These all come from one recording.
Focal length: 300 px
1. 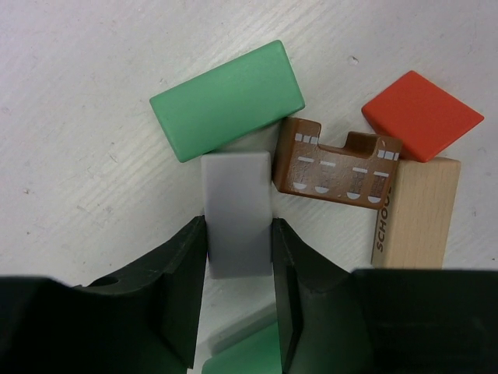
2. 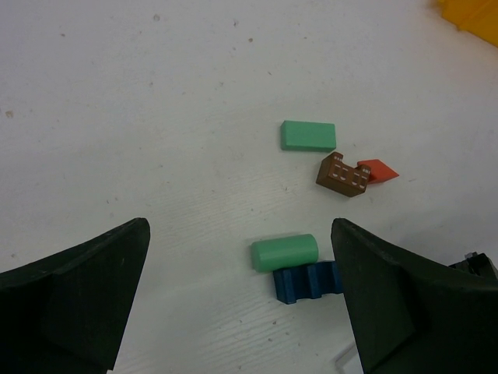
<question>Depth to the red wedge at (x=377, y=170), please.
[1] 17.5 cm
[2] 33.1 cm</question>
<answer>2</answer>
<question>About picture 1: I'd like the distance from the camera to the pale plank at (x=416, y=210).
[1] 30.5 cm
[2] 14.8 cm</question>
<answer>2</answer>
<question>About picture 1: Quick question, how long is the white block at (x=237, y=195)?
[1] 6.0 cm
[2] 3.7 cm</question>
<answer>1</answer>
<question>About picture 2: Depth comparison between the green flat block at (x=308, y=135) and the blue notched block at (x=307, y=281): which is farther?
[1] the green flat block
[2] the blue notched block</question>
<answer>1</answer>
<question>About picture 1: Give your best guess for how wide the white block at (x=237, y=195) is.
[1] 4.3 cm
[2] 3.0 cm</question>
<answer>2</answer>
